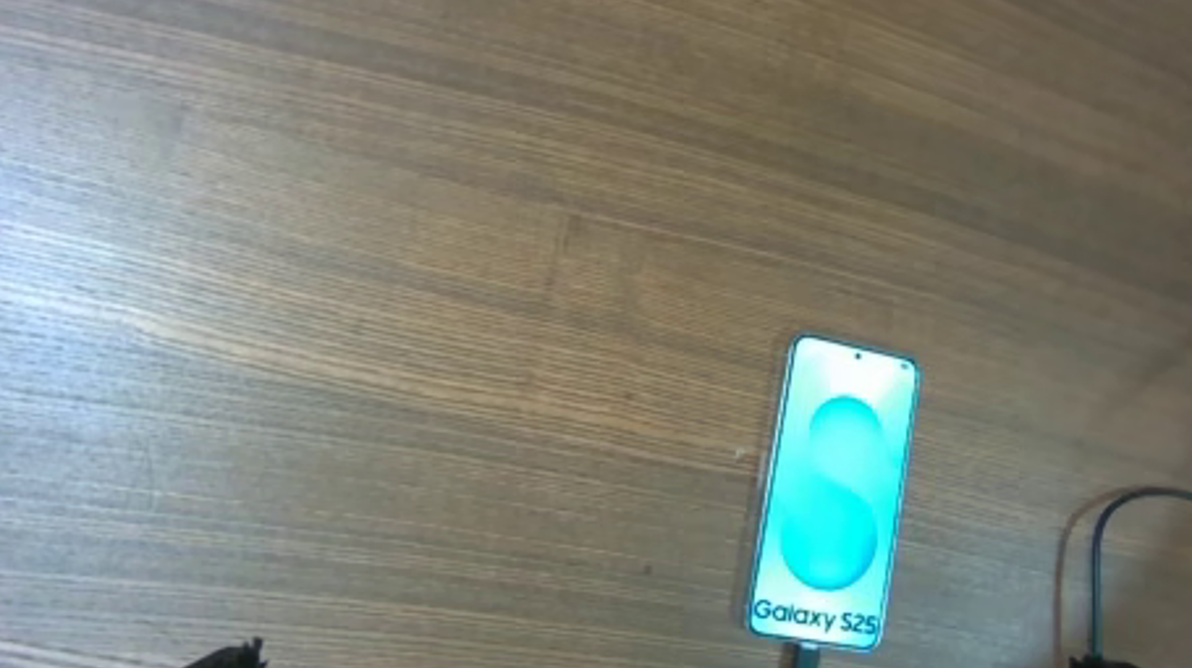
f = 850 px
Please tell me how long the phone is.
(A) 14.5 cm
(B) 59.7 cm
(C) 29.4 cm
(A) 14.5 cm
